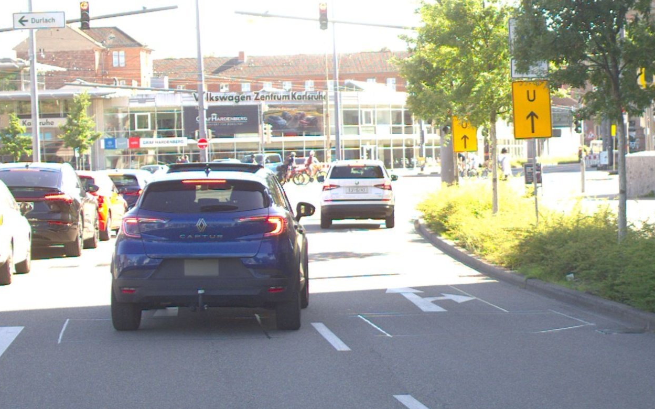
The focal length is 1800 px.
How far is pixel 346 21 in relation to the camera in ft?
171

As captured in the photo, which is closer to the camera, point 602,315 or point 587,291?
point 602,315

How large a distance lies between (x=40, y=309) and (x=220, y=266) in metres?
4.03

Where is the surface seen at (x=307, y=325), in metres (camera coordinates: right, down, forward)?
(-0.19, 1.12, 16.70)

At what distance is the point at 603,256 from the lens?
22.4 meters

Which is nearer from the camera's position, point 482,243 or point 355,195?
point 482,243

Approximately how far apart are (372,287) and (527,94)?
17.8ft

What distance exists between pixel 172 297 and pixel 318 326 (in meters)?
1.84

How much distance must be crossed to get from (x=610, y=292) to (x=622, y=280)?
756 mm

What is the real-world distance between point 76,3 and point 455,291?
31.9 m

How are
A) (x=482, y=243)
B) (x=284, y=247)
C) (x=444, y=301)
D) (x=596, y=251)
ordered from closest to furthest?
(x=284, y=247) → (x=444, y=301) → (x=596, y=251) → (x=482, y=243)

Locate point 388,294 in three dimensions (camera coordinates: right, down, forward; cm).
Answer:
(74, 108, 2158)

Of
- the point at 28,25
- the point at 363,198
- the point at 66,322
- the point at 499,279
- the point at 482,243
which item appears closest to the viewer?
the point at 66,322

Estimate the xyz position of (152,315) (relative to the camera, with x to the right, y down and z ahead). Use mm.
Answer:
(-1655, 1044, 17036)

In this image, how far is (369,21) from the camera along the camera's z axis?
5263 centimetres

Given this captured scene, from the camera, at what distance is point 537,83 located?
27.6 metres

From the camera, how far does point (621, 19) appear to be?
20280mm

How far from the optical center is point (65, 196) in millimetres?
30390

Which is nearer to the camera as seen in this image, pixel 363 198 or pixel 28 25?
pixel 363 198

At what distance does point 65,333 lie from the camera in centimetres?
1701

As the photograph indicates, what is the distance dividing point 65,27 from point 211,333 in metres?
35.8

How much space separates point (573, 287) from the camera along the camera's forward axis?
21.0 m

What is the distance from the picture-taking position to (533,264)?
83.5 feet
